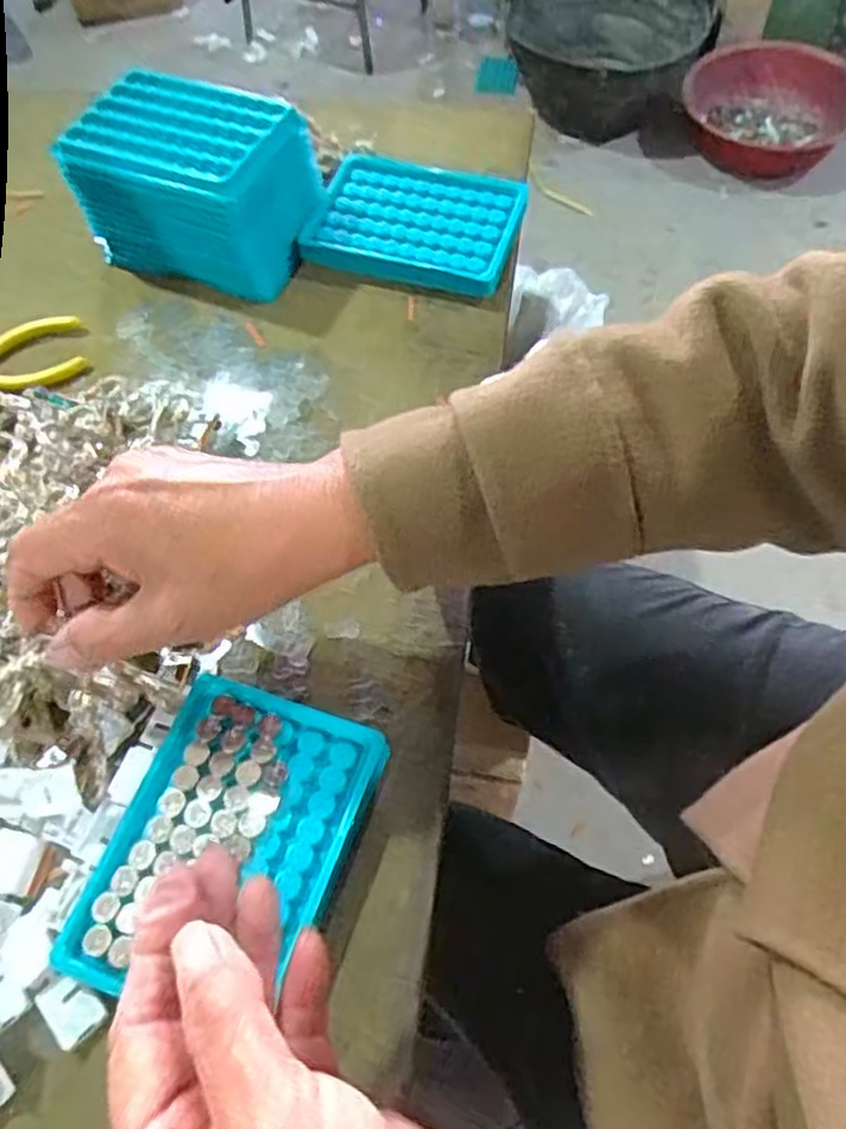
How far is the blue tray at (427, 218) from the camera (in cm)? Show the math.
Endpoints: (316, 208), (515, 244)
True size ≈ 13.4 cm
Size in pixels = √((515 - 316)² + (244 - 208)²) = 202 px
Focal length ≈ 800 px
Distance from the camera = focal length × true size / size in pixels = 800 × 13.4 / 202 = 53.1 cm
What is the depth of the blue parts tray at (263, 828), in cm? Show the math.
Endpoints: (270, 692), (109, 997)
True size ≈ 14.6 cm
Size in pixels = √((270 - 109)² + (997 - 692)²) = 345 px
Distance from the camera = focal length × true size / size in pixels = 800 × 14.6 / 345 = 33.9 cm
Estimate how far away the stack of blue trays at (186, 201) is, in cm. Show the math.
Endpoints: (52, 146), (316, 209)
True size ≈ 17.3 cm
Size in pixels = √((316 - 52)² + (209 - 146)²) = 271 px
Distance from the camera = focal length × true size / size in pixels = 800 × 17.3 / 271 = 51.1 cm
